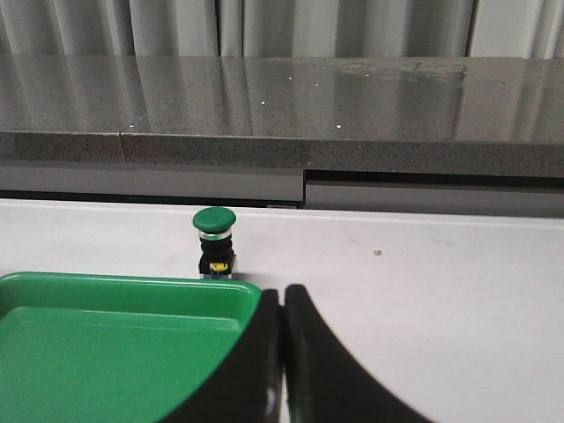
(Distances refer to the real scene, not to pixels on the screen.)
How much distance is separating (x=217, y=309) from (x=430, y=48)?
886mm

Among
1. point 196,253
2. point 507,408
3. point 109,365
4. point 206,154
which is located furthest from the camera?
point 206,154

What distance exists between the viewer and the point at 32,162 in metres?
0.560

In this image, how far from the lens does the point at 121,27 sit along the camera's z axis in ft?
3.285

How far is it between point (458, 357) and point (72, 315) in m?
0.325

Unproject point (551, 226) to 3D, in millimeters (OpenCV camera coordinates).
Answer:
(319, 29, 514)

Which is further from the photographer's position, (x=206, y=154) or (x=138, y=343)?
(x=206, y=154)

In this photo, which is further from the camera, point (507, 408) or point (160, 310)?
point (160, 310)

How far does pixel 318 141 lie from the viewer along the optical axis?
50.5cm

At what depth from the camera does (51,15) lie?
101.8 centimetres

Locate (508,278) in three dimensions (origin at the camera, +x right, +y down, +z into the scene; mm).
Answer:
(223, 76, 427)

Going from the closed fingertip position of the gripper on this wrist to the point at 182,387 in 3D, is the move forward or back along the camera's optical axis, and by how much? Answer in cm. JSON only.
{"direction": "forward", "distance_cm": 19.7}

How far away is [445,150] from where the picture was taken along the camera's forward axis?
1.619 ft

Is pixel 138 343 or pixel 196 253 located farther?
pixel 196 253

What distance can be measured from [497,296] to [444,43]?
2.550 ft

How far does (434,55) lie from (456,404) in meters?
0.903

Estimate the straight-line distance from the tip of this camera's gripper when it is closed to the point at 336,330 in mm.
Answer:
265

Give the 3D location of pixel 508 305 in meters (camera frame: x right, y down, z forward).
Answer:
(0.205, 0.093, 0.393)

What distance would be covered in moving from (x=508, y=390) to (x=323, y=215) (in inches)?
10.98

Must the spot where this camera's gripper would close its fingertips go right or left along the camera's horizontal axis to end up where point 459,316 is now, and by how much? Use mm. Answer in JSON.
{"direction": "right", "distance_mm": 154}

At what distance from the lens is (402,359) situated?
1.106 ft

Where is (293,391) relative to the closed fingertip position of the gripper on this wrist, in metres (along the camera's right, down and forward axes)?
(0.000, 0.001, -0.041)

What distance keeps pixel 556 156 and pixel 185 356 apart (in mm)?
441

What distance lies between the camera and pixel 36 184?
1.917 feet

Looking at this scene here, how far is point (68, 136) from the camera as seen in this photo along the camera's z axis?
1.751ft

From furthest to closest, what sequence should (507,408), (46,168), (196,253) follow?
(46,168)
(196,253)
(507,408)

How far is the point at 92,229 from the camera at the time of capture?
0.521 m
